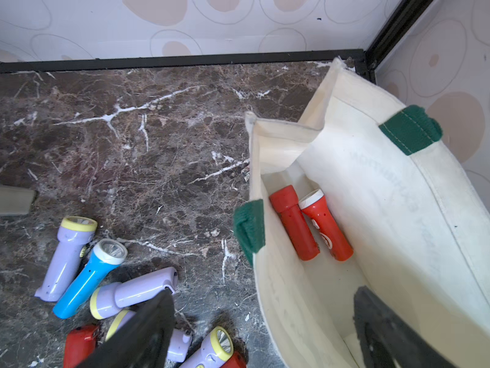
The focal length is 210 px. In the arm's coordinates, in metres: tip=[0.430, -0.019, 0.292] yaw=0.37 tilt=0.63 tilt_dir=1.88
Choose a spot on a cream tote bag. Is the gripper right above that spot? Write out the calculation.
Cream tote bag: pixel (363, 147)
Spot straight below the gripper: (260, 268)
Error right in the picture ≈ 0.123 m
Error up in the picture ≈ 0.114 m
Picture right, in the arm's axes = (cos(yaw), sin(yaw)) = (cos(0.37), sin(0.37)) = (0.932, 0.362)
Picture up, in the arm's axes = (-sin(yaw), cos(yaw)) = (-0.362, 0.932)
Move = error right * picture right + error up * picture up = 0.123 * (0.932, 0.362) + 0.114 * (-0.362, 0.932) = (0.073, 0.151) m
Goal = tip + move = (0.430, -0.019) + (0.073, 0.151) = (0.503, 0.132) m
Length of the move = sqrt(0.073^2 + 0.151^2) = 0.168 m
Lined up (within 0.02 m)? 0.168 >= 0.02, so no
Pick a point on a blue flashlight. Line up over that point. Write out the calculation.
Blue flashlight: pixel (108, 254)
Spot straight below the gripper: (260, 268)
Error right in the picture ≈ -0.234 m
Error up in the picture ≈ -0.017 m (measured in the arm's xy plane; from this camera angle, the point appears above the landing spot)
Picture right, in the arm's axes = (cos(yaw), sin(yaw)) = (cos(0.37), sin(0.37)) = (0.932, 0.362)
Picture up, in the arm's axes = (-sin(yaw), cos(yaw)) = (-0.362, 0.932)
Move = error right * picture right + error up * picture up = -0.234 * (0.932, 0.362) + (-0.017) * (-0.362, 0.932) = (-0.212, -0.101) m
Goal = tip + move = (0.430, -0.019) + (-0.212, -0.101) = (0.218, -0.120) m
Length of the move = sqrt((-0.212)^2 + (-0.101)^2) = 0.235 m
Lined up already (within 0.02 m)? 0.235 >= 0.02, so no
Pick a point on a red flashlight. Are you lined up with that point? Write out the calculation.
Red flashlight: pixel (312, 205)
Spot straight below the gripper: (260, 268)
Error right in the picture ≈ 0.089 m
Error up in the picture ≈ 0.059 m
Picture right, in the arm's axes = (cos(yaw), sin(yaw)) = (cos(0.37), sin(0.37)) = (0.932, 0.362)
Picture up, in the arm's axes = (-sin(yaw), cos(yaw)) = (-0.362, 0.932)
Move = error right * picture right + error up * picture up = 0.089 * (0.932, 0.362) + 0.059 * (-0.362, 0.932) = (0.062, 0.087) m
Goal = tip + move = (0.430, -0.019) + (0.062, 0.087) = (0.492, 0.068) m
Length of the move = sqrt(0.062^2 + 0.087^2) = 0.107 m
Lined up (within 0.02 m)? 0.107 >= 0.02, so no
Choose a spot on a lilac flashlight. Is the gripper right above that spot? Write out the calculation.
Lilac flashlight: pixel (77, 229)
Spot straight below the gripper: (260, 268)
Error right in the picture ≈ -0.287 m
Error up in the picture ≈ 0.019 m
Picture right, in the arm's axes = (cos(yaw), sin(yaw)) = (cos(0.37), sin(0.37)) = (0.932, 0.362)
Picture up, in the arm's axes = (-sin(yaw), cos(yaw)) = (-0.362, 0.932)
Move = error right * picture right + error up * picture up = -0.287 * (0.932, 0.362) + 0.019 * (-0.362, 0.932) = (-0.274, -0.086) m
Goal = tip + move = (0.430, -0.019) + (-0.274, -0.086) = (0.156, -0.105) m
Length of the move = sqrt((-0.274)^2 + (-0.086)^2) = 0.287 m
Lined up (within 0.02 m)? 0.287 >= 0.02, so no
